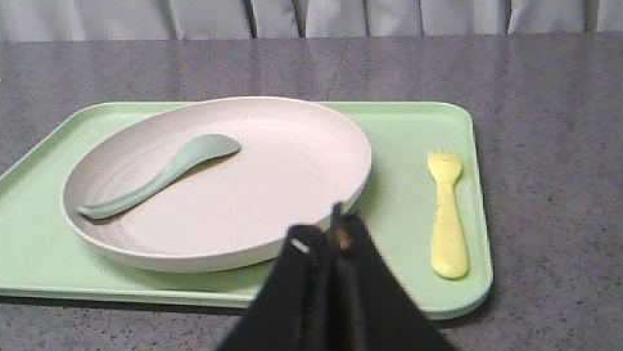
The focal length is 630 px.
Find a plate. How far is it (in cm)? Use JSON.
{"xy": [224, 217], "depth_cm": 45.0}
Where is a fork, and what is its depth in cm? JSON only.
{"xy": [450, 252], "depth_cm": 39.2}
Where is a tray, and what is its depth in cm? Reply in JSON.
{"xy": [9, 246], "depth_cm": 44.7}
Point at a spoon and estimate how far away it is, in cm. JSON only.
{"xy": [207, 147], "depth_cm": 52.0}
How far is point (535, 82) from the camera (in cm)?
63.5
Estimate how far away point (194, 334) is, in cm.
35.8
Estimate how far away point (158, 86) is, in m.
0.703
